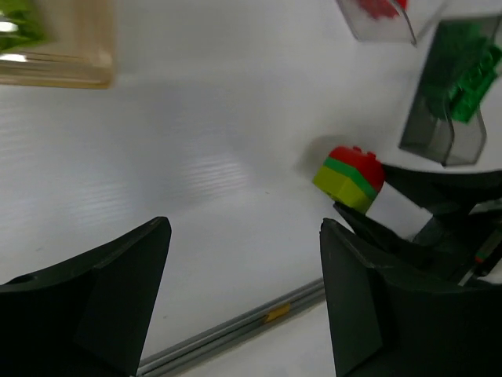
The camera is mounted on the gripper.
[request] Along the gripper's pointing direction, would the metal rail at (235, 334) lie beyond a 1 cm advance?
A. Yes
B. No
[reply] A. Yes
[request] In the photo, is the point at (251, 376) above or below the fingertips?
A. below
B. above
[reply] A. below
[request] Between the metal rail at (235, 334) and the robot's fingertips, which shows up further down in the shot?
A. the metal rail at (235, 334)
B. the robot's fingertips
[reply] A. the metal rail at (235, 334)
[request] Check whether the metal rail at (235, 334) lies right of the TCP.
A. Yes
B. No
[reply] B. No
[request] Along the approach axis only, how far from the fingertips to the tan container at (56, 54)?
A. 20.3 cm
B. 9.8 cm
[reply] B. 9.8 cm
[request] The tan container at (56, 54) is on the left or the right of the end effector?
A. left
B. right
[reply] A. left
